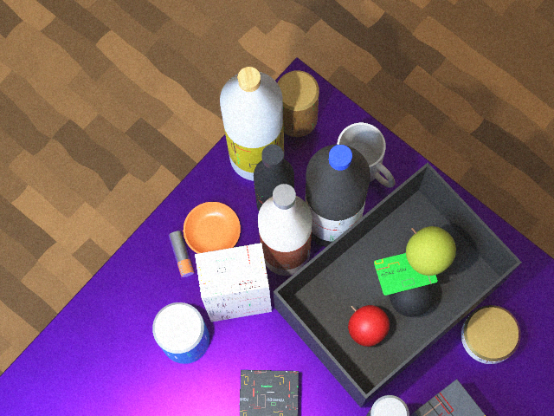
Operator: Please tell me the depth of the battery @ (181,254) as seen from the camera.
Robot: 1.66 metres.
Operator: I want to know how far the card @ (399,275) is from the camera.
Robot: 1.59 metres.
Operator: Please tell me the depth of the can @ (181,333) as seen from the camera.
Robot: 1.53 metres.
Operator: Can you tell if the spot at (260,250) is more than 0.63 metres away from the camera? Yes or no?
Robot: Yes.
